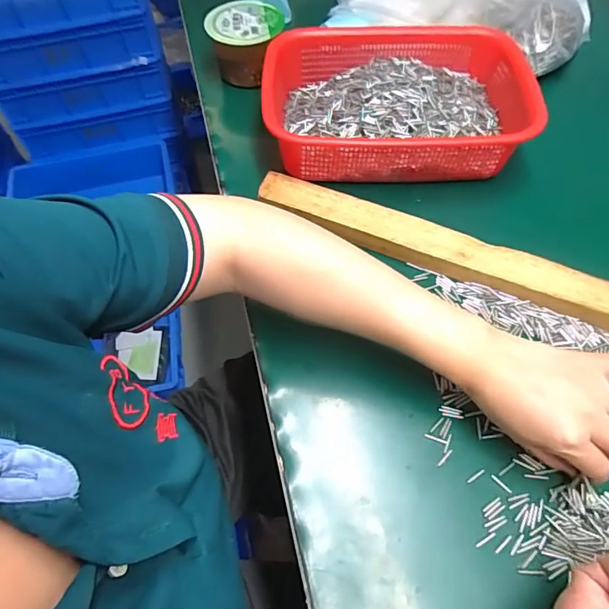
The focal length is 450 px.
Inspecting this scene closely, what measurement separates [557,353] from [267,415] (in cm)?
22.3

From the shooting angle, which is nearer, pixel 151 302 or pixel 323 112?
pixel 151 302

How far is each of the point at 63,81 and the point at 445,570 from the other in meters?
1.200

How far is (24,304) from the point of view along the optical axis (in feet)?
0.727

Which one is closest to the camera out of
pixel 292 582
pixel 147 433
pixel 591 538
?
pixel 147 433

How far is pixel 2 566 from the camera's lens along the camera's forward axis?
6.91 inches

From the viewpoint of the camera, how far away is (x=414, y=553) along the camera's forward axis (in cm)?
32.3

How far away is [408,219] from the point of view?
0.456 m

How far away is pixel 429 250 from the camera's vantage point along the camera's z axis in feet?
1.436

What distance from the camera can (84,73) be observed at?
1029 mm

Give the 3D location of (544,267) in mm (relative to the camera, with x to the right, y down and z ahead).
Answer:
(221, -34, 425)

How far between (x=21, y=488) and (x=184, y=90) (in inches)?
71.42

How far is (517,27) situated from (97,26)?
0.835 meters

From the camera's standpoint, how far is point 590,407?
29.8cm

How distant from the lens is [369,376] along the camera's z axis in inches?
15.52

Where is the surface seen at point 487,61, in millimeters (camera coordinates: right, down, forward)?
(222, -294, 562)

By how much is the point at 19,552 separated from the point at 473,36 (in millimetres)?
642

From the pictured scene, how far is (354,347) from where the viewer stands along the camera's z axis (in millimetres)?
408

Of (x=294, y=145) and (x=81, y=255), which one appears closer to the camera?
(x=81, y=255)

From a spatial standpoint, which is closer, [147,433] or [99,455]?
[99,455]

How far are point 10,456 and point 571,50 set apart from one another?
2.336 feet

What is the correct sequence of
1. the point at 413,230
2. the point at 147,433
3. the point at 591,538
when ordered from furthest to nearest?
the point at 413,230
the point at 591,538
the point at 147,433

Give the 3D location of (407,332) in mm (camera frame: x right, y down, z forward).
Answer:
(72, 20, 320)
